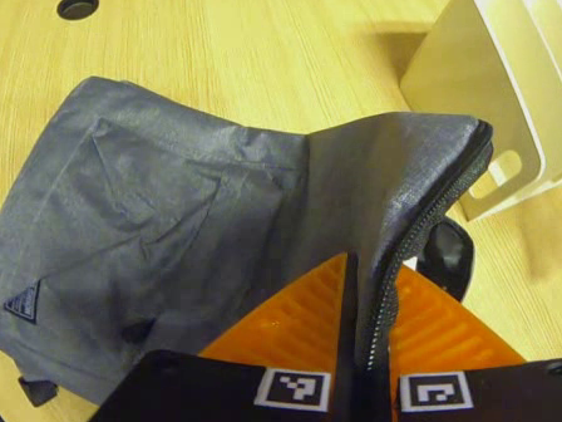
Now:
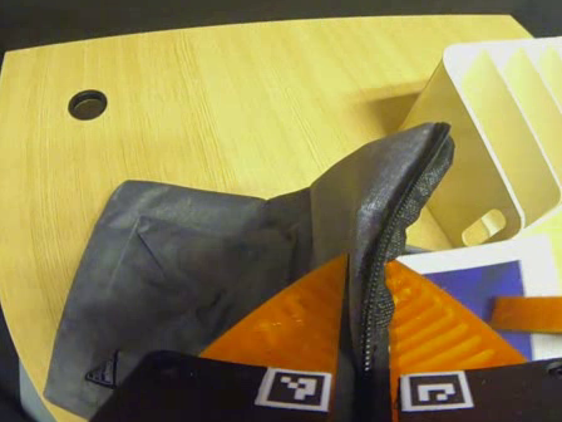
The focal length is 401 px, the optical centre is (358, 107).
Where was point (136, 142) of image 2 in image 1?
[119, 46]
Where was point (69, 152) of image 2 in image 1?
[47, 52]
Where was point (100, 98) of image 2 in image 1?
[93, 1]
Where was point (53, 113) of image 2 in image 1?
[40, 13]
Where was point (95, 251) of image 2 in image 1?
[41, 154]
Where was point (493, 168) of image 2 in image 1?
[511, 98]
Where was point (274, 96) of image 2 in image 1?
[276, 17]
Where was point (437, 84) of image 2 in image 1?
[454, 7]
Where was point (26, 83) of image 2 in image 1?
out of view
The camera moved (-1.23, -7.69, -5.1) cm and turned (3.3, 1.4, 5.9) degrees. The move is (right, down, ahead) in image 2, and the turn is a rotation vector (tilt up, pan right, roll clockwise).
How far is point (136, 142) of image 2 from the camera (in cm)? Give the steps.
Match in image 1: (119, 46)
Lens distortion: too large to triangulate
Estimated depth ≈ 45.4 cm
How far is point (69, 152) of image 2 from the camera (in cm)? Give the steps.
Match in image 1: (47, 52)
Lens distortion: too large to triangulate
Estimated depth ≈ 40.8 cm
